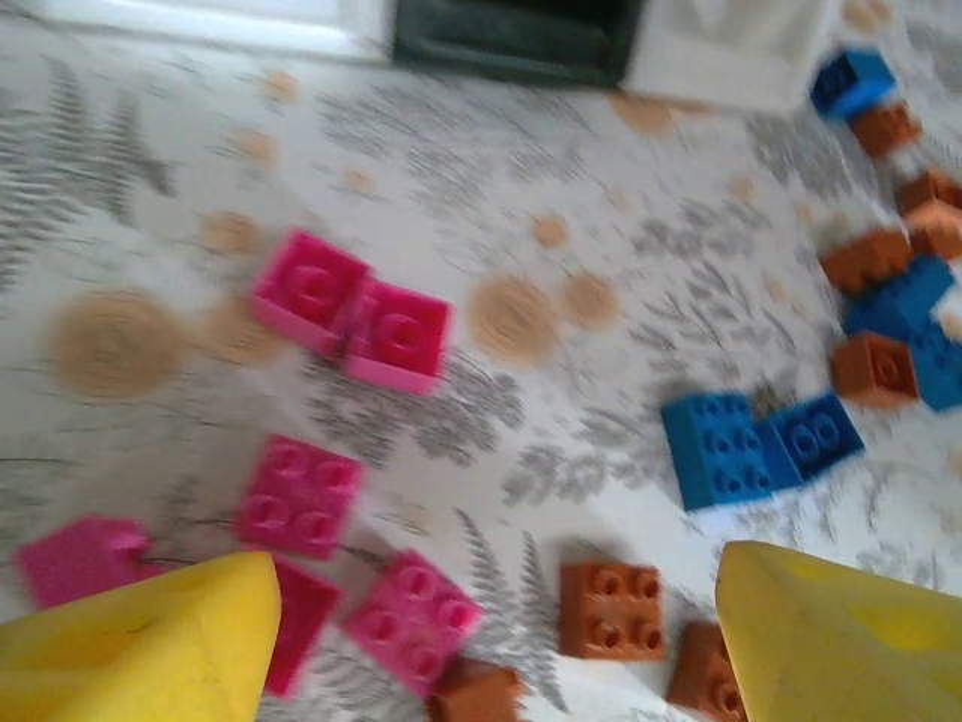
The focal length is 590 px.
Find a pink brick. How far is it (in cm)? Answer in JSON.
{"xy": [415, 620], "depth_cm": 17.4}
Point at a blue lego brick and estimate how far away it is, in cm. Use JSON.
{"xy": [716, 447], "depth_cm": 23.8}
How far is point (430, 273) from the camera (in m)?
0.246
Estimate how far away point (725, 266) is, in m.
0.310
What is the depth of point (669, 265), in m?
0.296
